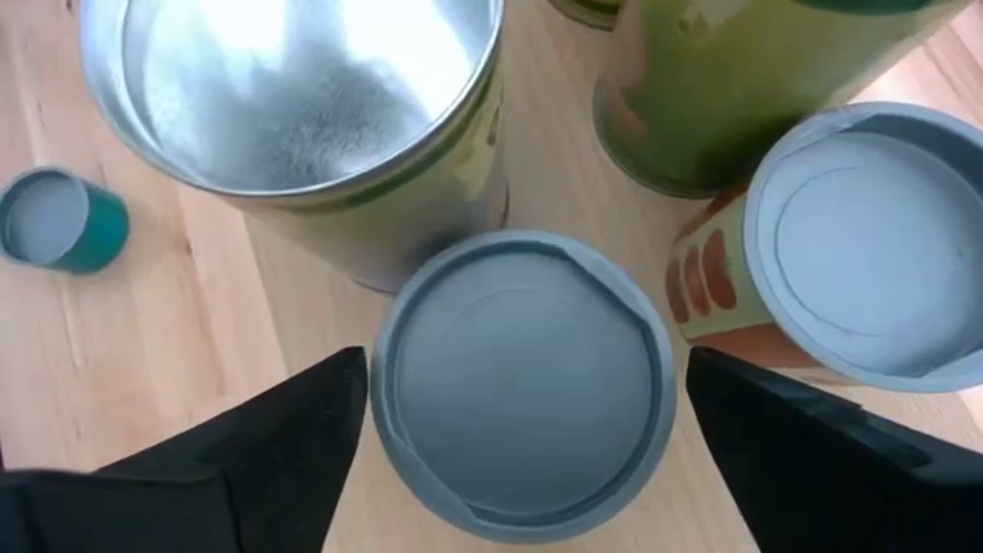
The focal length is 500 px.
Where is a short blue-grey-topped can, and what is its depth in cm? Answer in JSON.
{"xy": [63, 215], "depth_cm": 31.1}
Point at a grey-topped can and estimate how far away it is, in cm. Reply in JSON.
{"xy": [312, 106], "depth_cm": 7.8}
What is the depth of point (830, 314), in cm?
10.8
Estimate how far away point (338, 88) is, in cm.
7.8
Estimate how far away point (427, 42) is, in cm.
7.9
